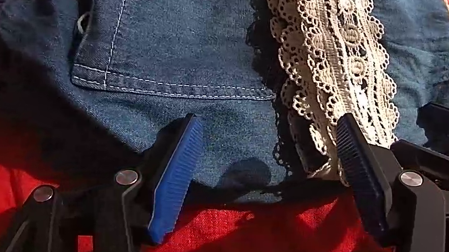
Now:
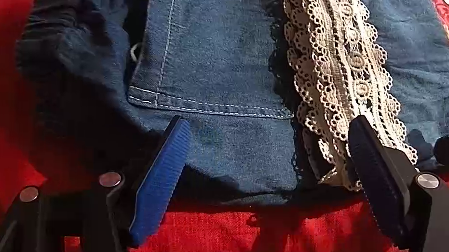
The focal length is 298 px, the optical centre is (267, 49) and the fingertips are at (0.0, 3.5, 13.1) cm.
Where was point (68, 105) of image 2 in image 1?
[13, 86]
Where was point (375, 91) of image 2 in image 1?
[372, 70]
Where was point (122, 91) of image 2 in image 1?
[64, 70]
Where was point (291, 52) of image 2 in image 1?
[274, 22]
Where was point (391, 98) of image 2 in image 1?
[388, 78]
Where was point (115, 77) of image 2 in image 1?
[55, 53]
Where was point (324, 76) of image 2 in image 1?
[315, 51]
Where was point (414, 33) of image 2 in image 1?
[411, 5]
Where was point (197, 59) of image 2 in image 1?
[160, 29]
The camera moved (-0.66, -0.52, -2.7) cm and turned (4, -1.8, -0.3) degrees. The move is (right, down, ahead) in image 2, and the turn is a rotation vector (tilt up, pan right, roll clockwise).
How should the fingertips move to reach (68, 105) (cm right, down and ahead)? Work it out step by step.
Match in image 1: (13, 86)
Lens distortion: too large to triangulate
Estimated depth ≈ 11.5 cm
Right of the camera ≈ -9.3 cm
Down from the camera ≈ 2.6 cm
From the fingertips = (right, down, depth) - fingertips = (-9.3, 2.6, 11.5) - (0.0, 3.5, 13.1) = (-9.3, -0.9, -1.6) cm
Would the fingertips close on that exact spot? no
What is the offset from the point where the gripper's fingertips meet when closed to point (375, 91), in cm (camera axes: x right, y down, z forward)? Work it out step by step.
Match in image 1: (372, 70)
Lens distortion: small
Corrected for the turn = (372, 70) rotated by (-4, 1.8, 0.3) degrees = (383, 92)
Shift in x = 383 - 375 = 8 px, too small to triangulate
Estimated depth ≈ 18.9 cm
Right of the camera ≈ 7.3 cm
Down from the camera ≈ 2.8 cm
From the fingertips = (right, down, depth) - fingertips = (7.3, 2.8, 18.9) - (0.0, 3.5, 13.1) = (7.3, -0.7, 5.8) cm
Would the fingertips close on that exact spot? no
